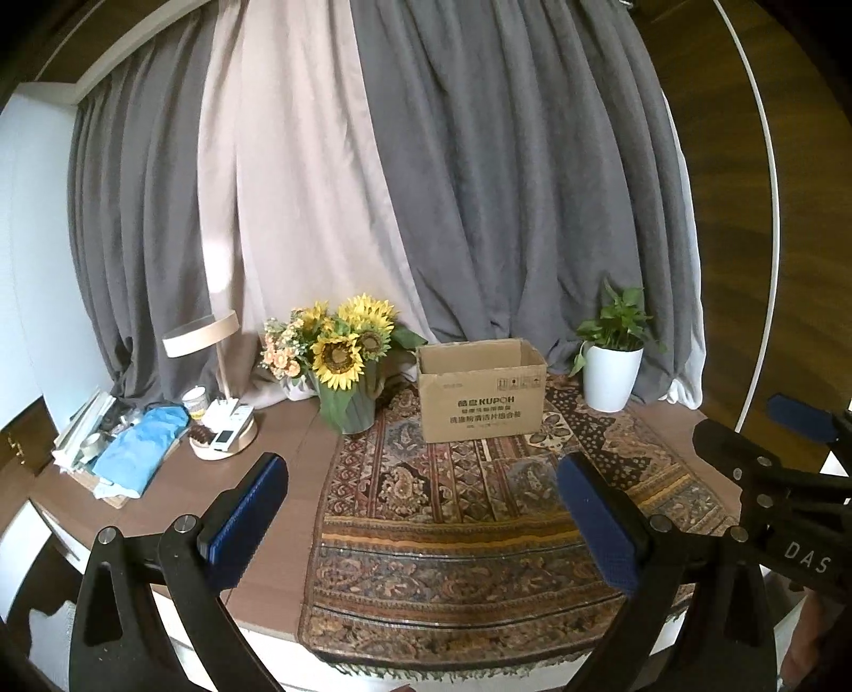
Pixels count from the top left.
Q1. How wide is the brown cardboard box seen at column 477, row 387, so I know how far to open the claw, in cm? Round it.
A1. 23 cm

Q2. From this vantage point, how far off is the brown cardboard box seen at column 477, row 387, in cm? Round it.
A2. 56 cm

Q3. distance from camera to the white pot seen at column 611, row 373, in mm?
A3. 595 mm

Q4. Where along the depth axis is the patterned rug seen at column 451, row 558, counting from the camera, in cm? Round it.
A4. 38 cm

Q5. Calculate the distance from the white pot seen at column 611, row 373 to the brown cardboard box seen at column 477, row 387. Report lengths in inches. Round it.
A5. 12 in

